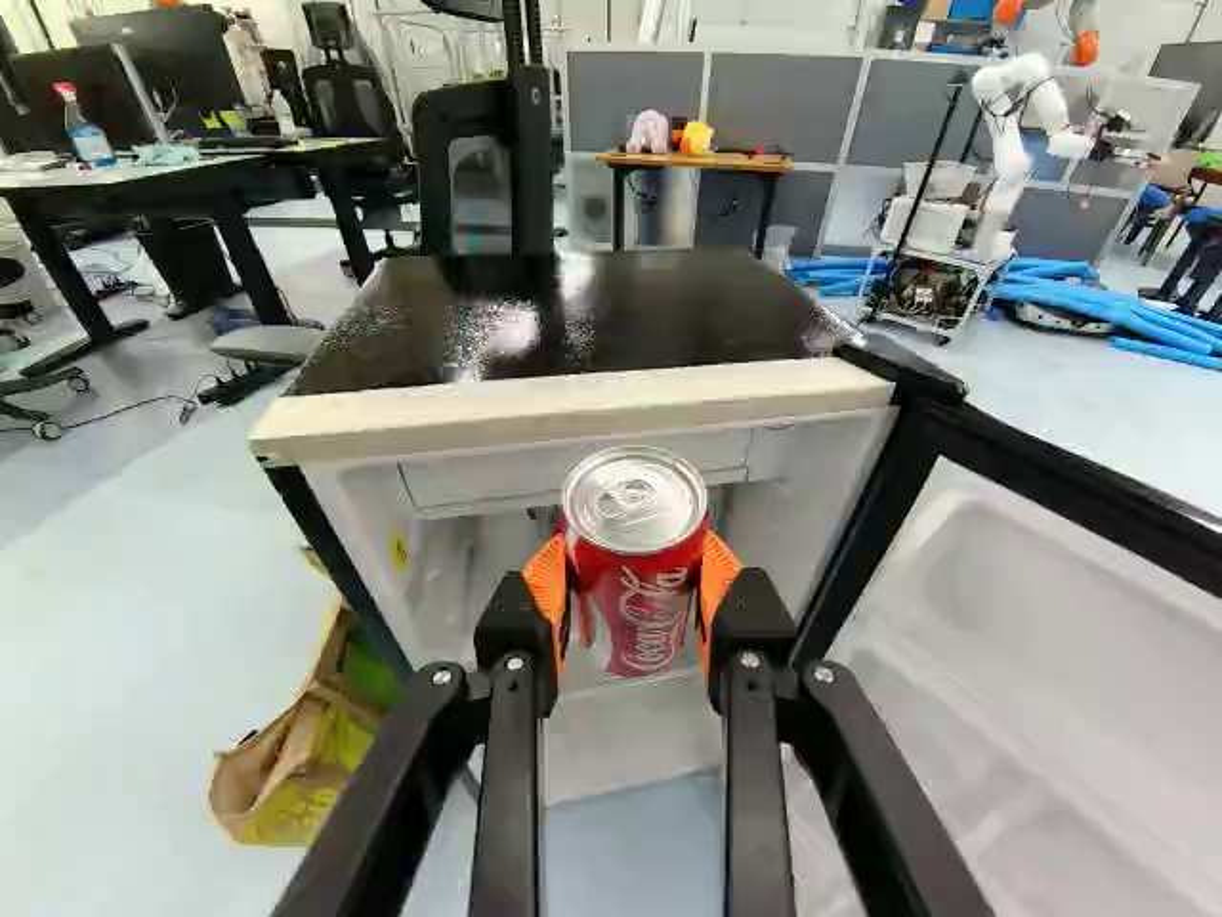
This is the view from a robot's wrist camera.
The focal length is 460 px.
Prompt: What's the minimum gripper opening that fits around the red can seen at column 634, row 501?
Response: About 49 mm

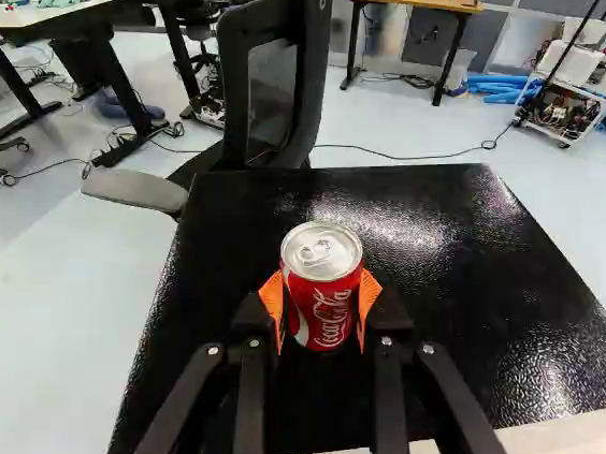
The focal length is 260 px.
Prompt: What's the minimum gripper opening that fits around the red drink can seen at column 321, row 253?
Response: About 49 mm

